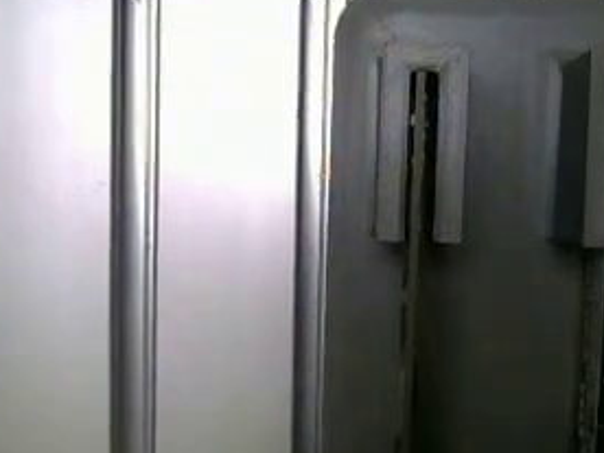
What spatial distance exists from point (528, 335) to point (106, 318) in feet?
0.29

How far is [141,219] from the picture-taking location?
18.8cm

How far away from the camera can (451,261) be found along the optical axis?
0.17 meters

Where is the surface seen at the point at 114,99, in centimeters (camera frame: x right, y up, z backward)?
(-4.0, 2.7, -18.5)

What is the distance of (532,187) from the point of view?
0.17 meters

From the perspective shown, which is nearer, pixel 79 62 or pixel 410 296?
pixel 410 296

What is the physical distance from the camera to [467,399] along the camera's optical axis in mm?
171

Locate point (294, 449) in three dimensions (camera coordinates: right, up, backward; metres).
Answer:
(-0.002, -0.048, -0.185)

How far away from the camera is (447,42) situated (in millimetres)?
170

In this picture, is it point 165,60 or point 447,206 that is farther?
point 165,60

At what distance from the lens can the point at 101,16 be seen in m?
0.18

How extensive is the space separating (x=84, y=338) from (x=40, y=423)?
0.02 metres

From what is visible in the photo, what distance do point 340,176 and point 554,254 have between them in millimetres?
45

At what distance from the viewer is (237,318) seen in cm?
18.5

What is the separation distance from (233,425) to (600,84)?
10.2 cm

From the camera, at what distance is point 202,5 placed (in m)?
0.18
